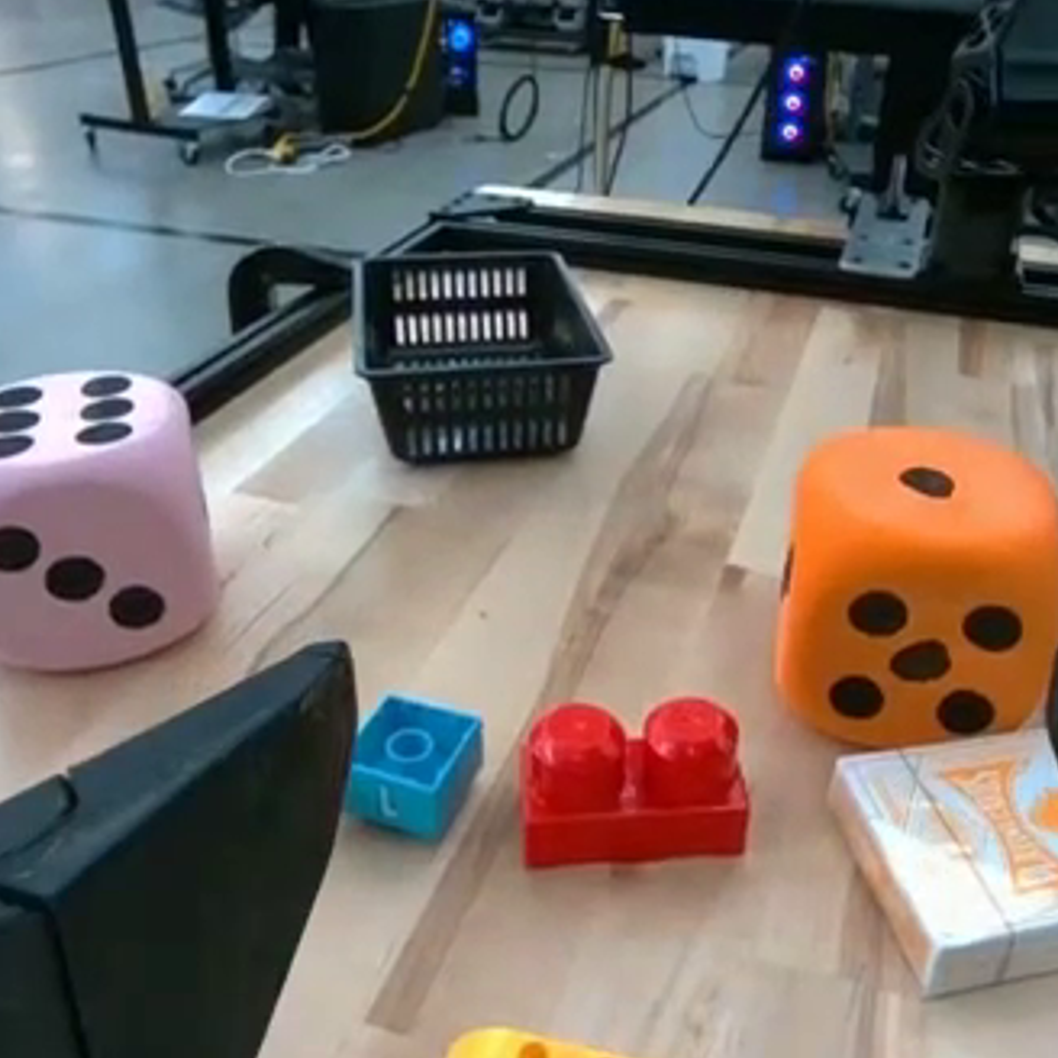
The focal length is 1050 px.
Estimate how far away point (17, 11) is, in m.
5.835
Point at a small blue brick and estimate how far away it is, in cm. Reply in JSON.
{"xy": [420, 737], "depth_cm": 30.5}
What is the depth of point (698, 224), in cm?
76.8
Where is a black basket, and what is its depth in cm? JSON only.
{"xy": [504, 324], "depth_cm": 59.4}
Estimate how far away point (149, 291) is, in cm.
303.7
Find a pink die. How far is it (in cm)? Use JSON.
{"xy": [69, 508], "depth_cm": 32.4}
